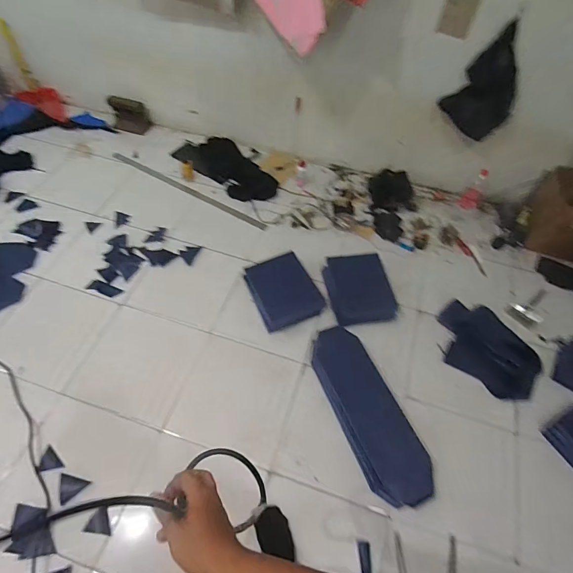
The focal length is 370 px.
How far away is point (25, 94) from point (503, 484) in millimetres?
2912

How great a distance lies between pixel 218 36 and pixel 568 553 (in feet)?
7.76

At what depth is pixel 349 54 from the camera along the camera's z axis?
1.58 m

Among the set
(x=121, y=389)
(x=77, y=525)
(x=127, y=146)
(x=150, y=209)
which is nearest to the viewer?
(x=77, y=525)

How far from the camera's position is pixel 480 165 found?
1.63 metres

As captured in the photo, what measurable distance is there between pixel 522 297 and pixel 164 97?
2.02m

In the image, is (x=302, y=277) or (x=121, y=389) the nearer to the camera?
(x=121, y=389)

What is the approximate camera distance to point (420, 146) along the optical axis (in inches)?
68.42

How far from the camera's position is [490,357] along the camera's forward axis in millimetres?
1445

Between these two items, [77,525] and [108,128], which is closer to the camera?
[77,525]

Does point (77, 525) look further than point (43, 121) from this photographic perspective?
No

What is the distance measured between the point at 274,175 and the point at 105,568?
1.74m

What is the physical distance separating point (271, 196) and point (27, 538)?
63.60 inches

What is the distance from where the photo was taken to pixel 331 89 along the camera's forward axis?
170.0 centimetres

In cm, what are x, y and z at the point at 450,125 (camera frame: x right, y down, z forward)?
(72.0, -70.7, 160.8)

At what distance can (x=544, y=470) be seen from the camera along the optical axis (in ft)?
4.27

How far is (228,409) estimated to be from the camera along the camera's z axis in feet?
4.41

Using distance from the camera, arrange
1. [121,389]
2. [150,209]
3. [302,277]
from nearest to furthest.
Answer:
1. [121,389]
2. [302,277]
3. [150,209]

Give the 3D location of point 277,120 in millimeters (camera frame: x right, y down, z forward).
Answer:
(-45, -856, 1890)

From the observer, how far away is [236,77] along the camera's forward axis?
5.876 feet

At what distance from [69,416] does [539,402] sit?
66.97 inches

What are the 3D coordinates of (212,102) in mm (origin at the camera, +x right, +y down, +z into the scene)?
(-386, -953, 1906)

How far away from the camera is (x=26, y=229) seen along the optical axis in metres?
1.69
